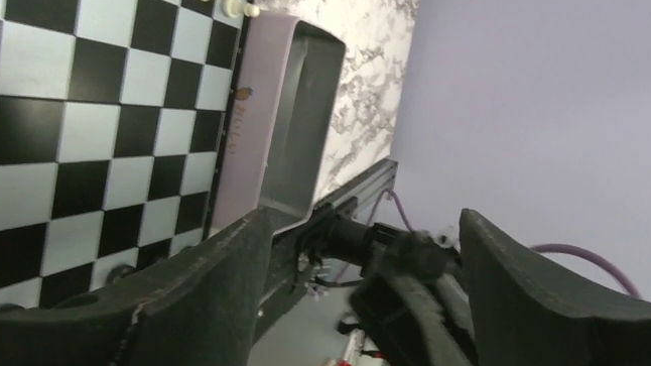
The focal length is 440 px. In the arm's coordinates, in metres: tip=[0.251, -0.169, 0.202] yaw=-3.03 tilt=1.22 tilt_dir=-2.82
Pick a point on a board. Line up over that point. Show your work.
Board: pixel (97, 62)
Going straight down, the gripper lands at: (11, 119)
Gap right in the picture ≈ 0.048 m
Gap up in the picture ≈ 0.007 m
Picture right, in the arm's axes = (cos(yaw), sin(yaw)) = (cos(-3.03), sin(-3.03)) = (-0.994, -0.111)
Picture up, in the arm's axes = (-sin(yaw), cos(yaw)) = (0.111, -0.994)
Move = gap right × picture right + gap up × picture up = 0.048 × (-0.994, -0.111) + 0.007 × (0.111, -0.994) = (-0.047, -0.012) m
Goal = tip + move = (0.251, -0.169) + (-0.047, -0.012) = (0.204, -0.181) m
Distance to move = √((-0.047)² + (-0.012)²) = 0.049 m
Already lined up (within 0.02 m)? 0.049 ≥ 0.02, so no
